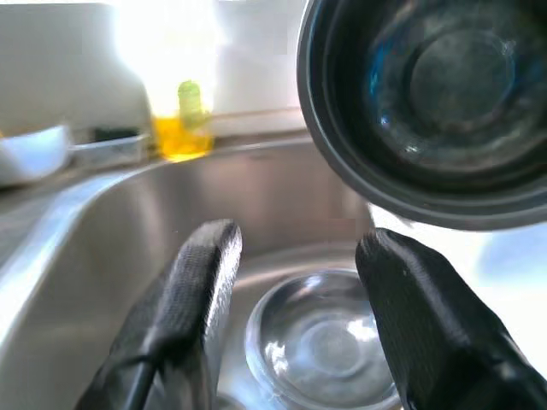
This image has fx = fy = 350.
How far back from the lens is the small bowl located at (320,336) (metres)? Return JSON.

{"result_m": 0.364}

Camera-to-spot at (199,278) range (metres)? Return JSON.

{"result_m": 0.065}

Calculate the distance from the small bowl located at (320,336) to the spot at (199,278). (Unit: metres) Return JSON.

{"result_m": 0.332}

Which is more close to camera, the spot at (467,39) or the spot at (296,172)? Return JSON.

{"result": "spot at (467,39)"}

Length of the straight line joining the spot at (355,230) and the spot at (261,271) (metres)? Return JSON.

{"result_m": 0.161}

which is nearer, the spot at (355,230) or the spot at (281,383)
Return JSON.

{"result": "spot at (281,383)"}

